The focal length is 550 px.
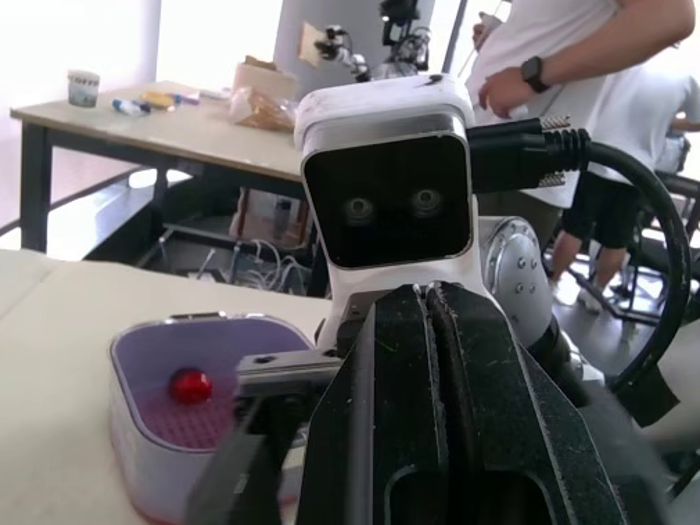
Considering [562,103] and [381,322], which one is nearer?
[381,322]

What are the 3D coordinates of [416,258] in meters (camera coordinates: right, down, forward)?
(0.018, -0.001, 0.144)

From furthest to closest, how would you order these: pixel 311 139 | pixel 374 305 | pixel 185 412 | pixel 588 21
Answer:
pixel 588 21
pixel 185 412
pixel 311 139
pixel 374 305

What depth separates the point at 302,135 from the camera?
5.29 inches

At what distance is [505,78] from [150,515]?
889 millimetres

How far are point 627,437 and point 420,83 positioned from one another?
0.326ft

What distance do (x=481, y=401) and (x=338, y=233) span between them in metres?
0.083

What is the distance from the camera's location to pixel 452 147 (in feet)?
0.416

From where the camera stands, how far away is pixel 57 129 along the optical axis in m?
1.138

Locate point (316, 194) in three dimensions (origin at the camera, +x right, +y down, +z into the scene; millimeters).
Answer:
(-8, -17, 134)

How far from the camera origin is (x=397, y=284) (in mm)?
146

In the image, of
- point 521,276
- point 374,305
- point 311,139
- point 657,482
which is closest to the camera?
point 657,482

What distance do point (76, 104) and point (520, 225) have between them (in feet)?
4.177

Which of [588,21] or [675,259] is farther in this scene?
[588,21]

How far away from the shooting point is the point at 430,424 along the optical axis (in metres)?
0.061

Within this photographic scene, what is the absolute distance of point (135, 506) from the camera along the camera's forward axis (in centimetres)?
34.4

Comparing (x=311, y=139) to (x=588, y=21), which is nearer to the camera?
(x=311, y=139)

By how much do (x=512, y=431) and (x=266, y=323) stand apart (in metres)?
0.402

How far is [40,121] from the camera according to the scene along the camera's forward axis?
3.675 feet

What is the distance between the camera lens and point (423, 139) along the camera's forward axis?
0.413 ft

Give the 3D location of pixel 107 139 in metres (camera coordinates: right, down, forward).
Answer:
(-0.503, -0.257, 1.148)

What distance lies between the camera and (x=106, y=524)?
0.330 m

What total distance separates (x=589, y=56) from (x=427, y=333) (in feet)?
3.225
